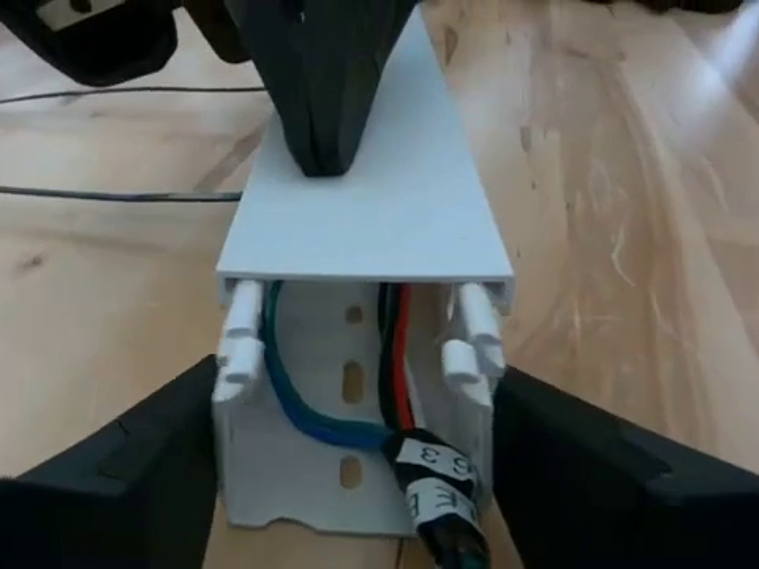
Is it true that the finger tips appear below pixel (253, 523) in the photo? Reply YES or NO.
NO.
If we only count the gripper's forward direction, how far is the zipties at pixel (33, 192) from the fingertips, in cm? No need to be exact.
11
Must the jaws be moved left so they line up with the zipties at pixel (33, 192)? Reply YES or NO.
YES.
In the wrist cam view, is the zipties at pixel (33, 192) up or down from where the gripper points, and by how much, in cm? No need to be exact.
2 up
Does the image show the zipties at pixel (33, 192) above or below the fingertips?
Above.
